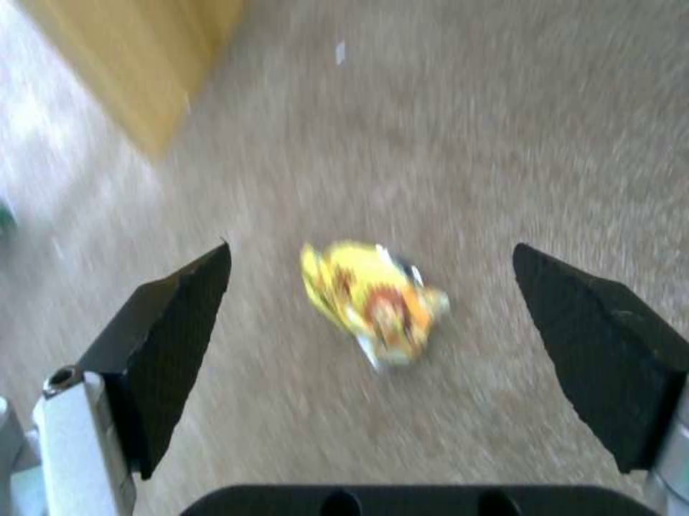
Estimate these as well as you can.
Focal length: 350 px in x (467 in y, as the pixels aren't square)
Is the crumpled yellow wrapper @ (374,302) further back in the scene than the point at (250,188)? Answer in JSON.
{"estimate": false}
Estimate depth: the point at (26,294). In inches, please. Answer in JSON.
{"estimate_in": 14.2}
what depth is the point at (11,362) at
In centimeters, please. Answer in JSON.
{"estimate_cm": 33.4}
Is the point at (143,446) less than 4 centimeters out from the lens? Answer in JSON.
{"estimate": false}
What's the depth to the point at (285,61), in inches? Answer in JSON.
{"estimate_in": 15.4}
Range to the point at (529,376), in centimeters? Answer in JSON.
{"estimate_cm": 23.3}
